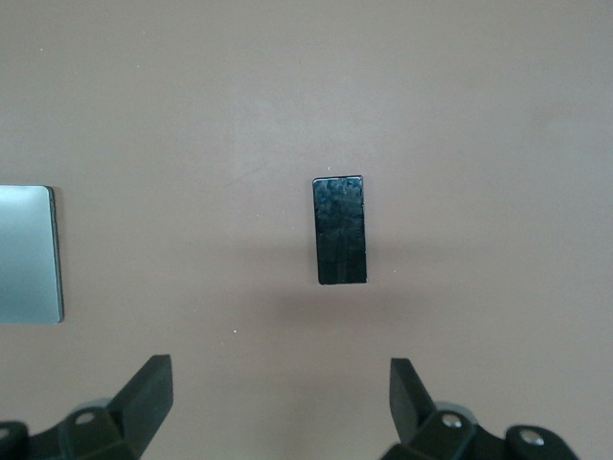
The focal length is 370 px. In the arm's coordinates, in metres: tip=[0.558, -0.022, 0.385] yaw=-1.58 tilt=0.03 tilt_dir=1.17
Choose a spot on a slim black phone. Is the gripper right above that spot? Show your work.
Slim black phone: at (337, 195)
Where the gripper would land: (307, 244)
Error right in the picture ≈ 0.044 m
Error up in the picture ≈ 0.071 m
Picture right, in the arm's axes = (cos(yaw), sin(yaw)) = (cos(-1.58), sin(-1.58)) = (-0.009, -1.000)
Picture up, in the arm's axes = (-sin(yaw), cos(yaw)) = (1.000, -0.009)
Move = error right × picture right + error up × picture up = 0.044 × (-0.009, -1.000) + 0.071 × (1.000, -0.009) = (0.071, -0.045) m
New position = tip + move = (0.558, -0.022) + (0.071, -0.045) = (0.629, -0.067) m
Length of the move = √(0.071² + (-0.045)²) = 0.084 m
Lined up (within 0.02 m)? 0.084 ≥ 0.02, so no
